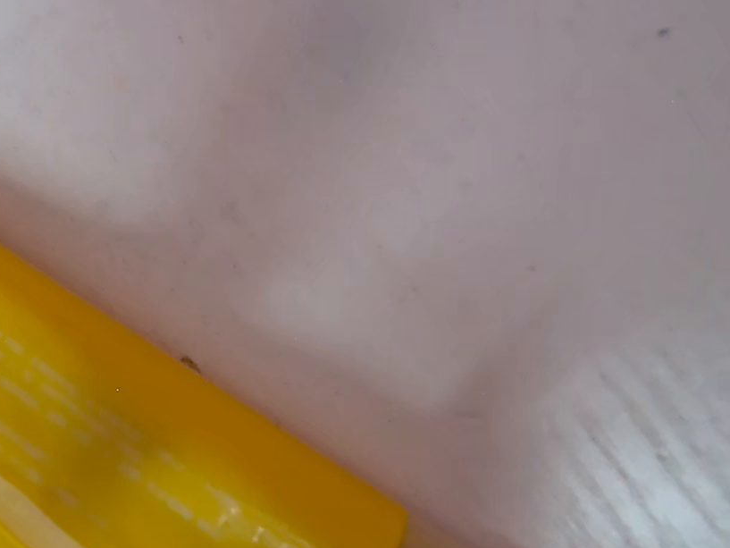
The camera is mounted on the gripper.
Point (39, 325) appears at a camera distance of 10.7cm.
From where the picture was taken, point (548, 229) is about 11.3cm away.
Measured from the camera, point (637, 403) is 11.5cm away.
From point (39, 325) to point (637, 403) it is 10.6cm.
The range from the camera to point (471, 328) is 11.6cm.
